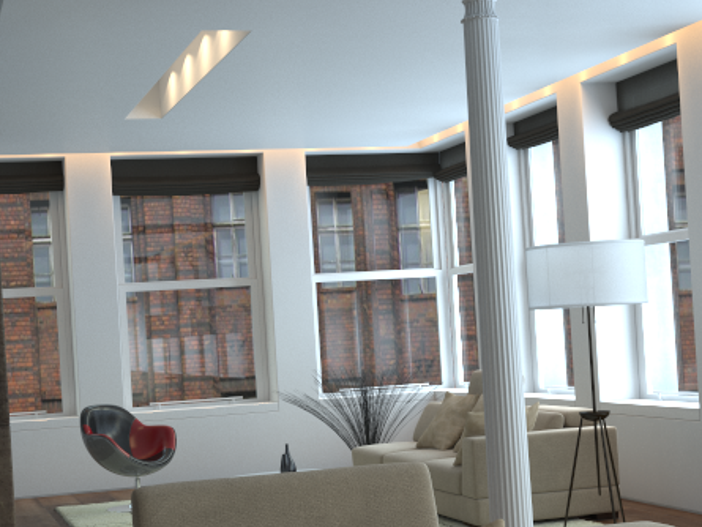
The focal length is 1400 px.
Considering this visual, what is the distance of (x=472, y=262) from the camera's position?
13317 mm

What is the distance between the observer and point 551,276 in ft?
26.5

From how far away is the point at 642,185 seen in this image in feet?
33.4

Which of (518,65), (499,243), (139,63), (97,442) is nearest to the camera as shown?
(499,243)

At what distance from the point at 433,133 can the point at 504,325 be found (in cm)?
665

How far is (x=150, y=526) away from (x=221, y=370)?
31.9 ft

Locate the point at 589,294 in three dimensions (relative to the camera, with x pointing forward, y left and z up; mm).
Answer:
(7986, -1355, -177)

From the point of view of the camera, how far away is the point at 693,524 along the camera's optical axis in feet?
27.8

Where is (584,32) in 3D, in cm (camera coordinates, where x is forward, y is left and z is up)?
(845, -139, 138)

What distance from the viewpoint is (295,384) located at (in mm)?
12964

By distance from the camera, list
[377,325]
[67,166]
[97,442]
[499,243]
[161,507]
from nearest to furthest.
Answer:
[161,507], [499,243], [97,442], [67,166], [377,325]

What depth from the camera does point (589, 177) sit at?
10.2 m

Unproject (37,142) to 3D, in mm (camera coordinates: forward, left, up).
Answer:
(11508, 2583, 990)

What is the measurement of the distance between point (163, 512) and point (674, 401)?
6808 millimetres

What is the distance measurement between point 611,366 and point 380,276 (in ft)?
12.6

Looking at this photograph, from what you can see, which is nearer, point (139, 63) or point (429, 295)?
point (139, 63)

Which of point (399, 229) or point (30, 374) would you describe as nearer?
point (30, 374)

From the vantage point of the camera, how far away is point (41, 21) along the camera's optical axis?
286 inches

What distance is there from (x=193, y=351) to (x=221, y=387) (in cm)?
44

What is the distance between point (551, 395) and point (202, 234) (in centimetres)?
376

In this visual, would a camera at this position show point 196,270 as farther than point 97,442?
Yes

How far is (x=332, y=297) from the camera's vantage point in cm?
1346

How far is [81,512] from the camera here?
35.3 feet
